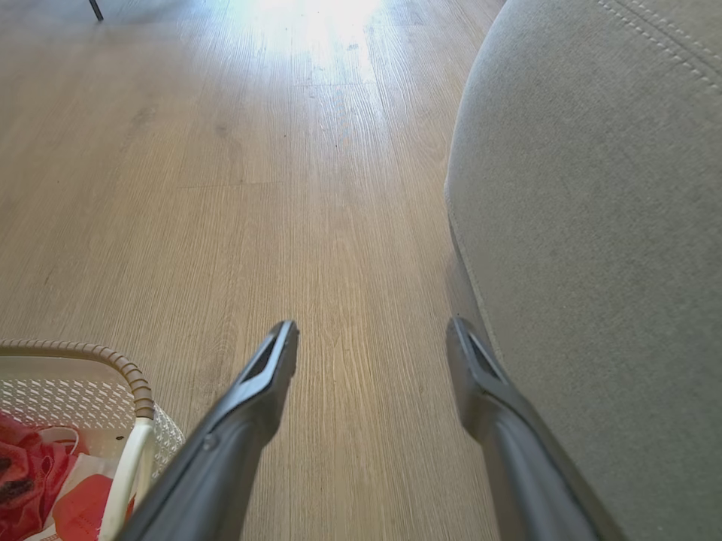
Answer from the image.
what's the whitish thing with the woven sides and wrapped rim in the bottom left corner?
it's a basket.
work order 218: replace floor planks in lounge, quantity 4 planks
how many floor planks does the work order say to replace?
it says to replace 4 planks.
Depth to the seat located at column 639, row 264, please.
15.1 cm.
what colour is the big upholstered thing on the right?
it's grey.
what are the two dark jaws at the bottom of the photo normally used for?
gripping and picking things up
